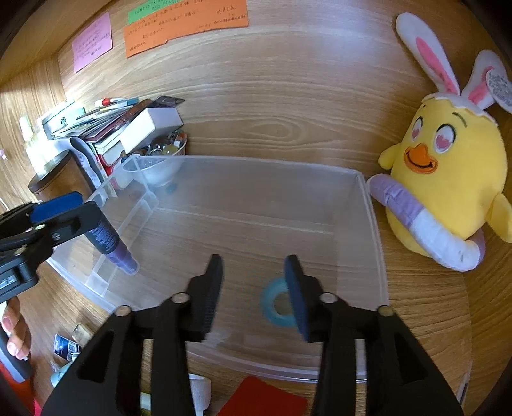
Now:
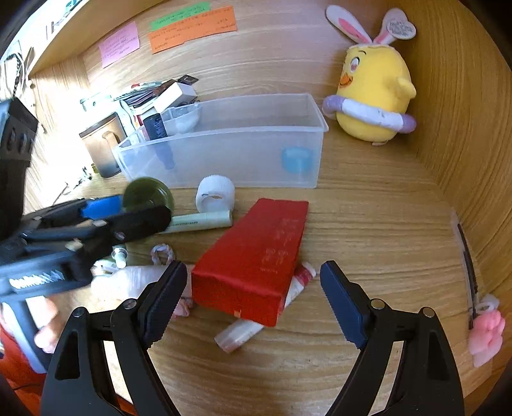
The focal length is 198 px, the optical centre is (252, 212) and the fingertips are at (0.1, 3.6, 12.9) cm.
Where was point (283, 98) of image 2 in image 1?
[317, 176]
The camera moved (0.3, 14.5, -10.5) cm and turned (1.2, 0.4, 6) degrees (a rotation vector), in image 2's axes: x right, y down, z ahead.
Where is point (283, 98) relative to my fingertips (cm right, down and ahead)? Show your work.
In image 1: (317, 176)
Lens distortion: too large to triangulate
Depth by eye: about 27.4 cm
Right of the camera: about 4.9 cm
Down from the camera: about -18.0 cm
From the fingertips = (right, down, depth) - fingertips = (4.9, -18.0, 27.4) - (0.1, 3.6, 12.9) = (4.8, -21.6, 14.5) cm
Would closing now pinch that exact spot? no
